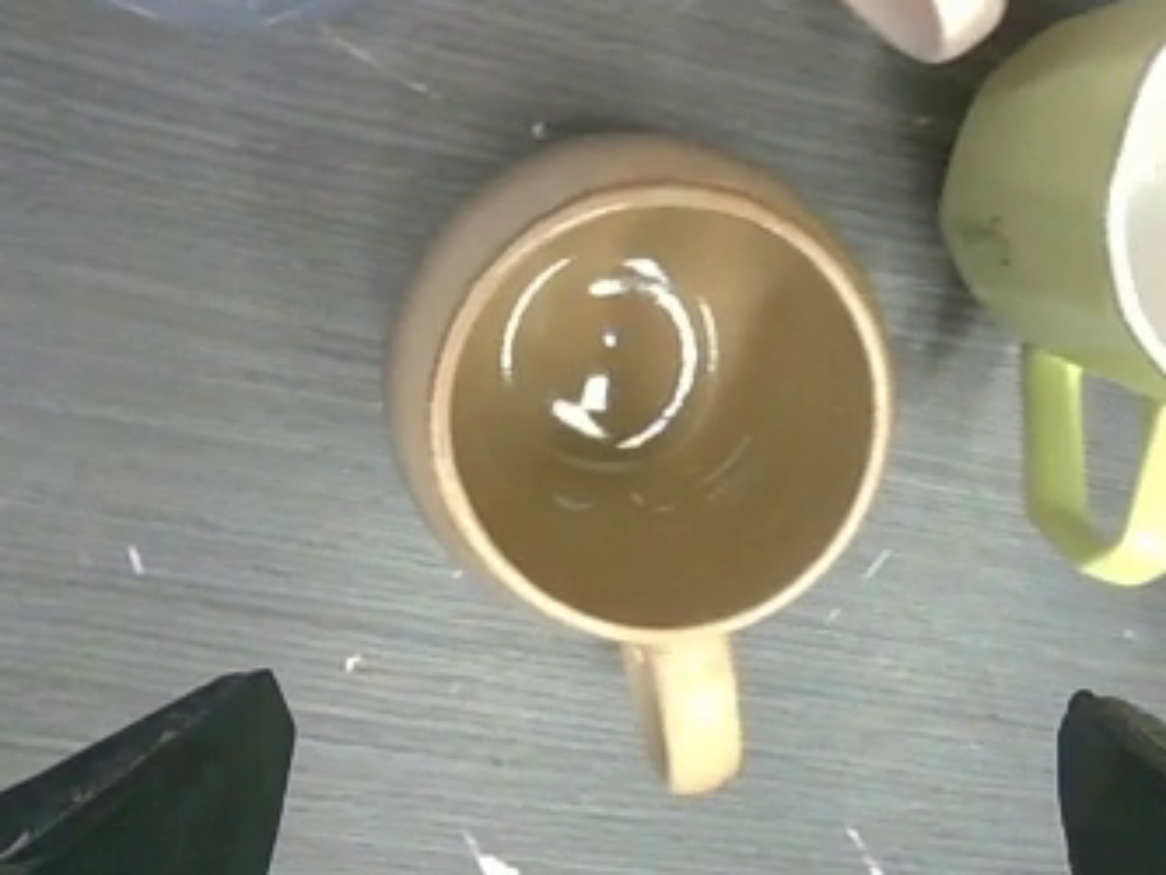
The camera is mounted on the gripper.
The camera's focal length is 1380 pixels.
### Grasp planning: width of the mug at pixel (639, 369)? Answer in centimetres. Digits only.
8.5

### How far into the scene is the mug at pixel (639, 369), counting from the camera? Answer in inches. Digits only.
12.7

